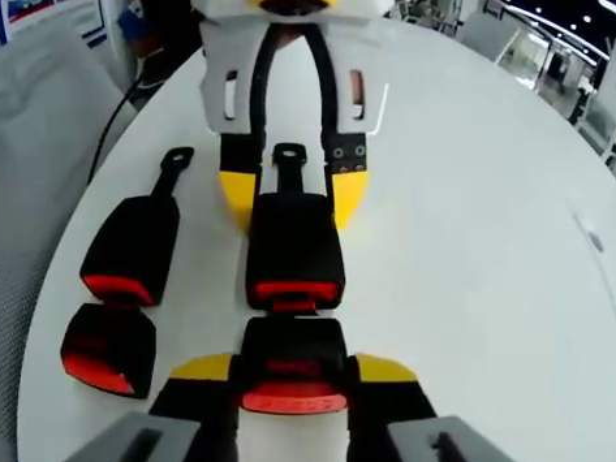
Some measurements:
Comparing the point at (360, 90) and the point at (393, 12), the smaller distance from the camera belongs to the point at (360, 90).
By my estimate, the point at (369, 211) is 20.4 centimeters from the camera.
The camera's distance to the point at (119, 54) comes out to 130.3 centimeters.
